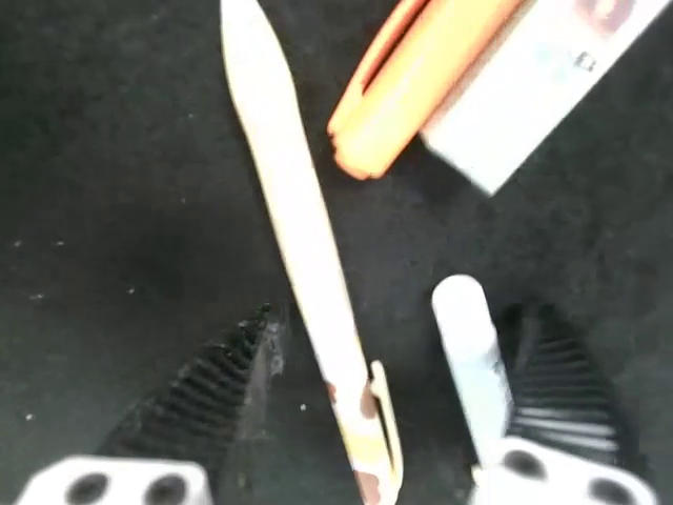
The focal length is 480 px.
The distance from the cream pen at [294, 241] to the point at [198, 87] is 0.038 m.
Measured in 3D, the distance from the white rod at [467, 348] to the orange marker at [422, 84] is 0.064 m.
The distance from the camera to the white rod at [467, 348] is 0.118 m.
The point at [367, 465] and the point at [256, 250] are 0.067 m apart.
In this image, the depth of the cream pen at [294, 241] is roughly 0.108 m.
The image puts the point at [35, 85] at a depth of 0.099 m.
